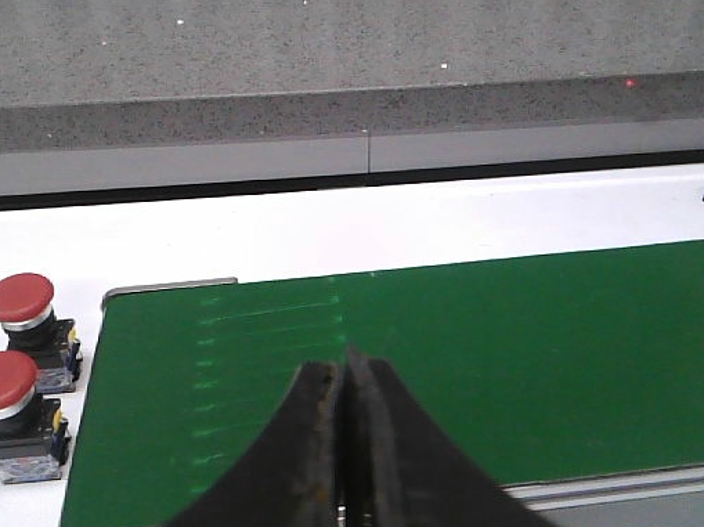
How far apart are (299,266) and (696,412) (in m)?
0.285

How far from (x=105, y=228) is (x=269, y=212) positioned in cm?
13.3

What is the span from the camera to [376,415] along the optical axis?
0.308 ft

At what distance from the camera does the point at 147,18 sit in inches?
25.15

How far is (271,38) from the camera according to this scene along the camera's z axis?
603 millimetres

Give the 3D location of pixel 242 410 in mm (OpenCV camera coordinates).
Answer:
(-54, 72, 335)

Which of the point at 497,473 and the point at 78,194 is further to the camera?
the point at 78,194

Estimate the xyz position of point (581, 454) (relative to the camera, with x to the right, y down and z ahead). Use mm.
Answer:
(105, 87, 316)

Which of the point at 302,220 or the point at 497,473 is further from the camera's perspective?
the point at 302,220

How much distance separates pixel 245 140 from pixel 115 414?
0.929 feet

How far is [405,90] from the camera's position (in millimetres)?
534

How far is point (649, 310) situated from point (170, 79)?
0.391m

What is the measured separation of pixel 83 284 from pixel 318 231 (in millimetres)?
183

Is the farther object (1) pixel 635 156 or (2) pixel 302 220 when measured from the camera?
(1) pixel 635 156

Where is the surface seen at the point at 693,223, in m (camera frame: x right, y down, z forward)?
(0.274, -0.032, 0.553)

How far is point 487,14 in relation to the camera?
2.103 ft

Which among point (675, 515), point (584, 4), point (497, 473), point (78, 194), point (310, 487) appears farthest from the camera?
point (584, 4)

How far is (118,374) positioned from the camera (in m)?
0.352

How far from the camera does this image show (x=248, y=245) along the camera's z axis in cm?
53.7

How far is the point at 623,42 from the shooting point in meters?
0.589

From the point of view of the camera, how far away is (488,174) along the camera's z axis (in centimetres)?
61.3

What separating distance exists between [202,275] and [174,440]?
0.670 ft

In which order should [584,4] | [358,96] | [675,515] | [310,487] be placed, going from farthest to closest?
[584,4] → [358,96] → [675,515] → [310,487]
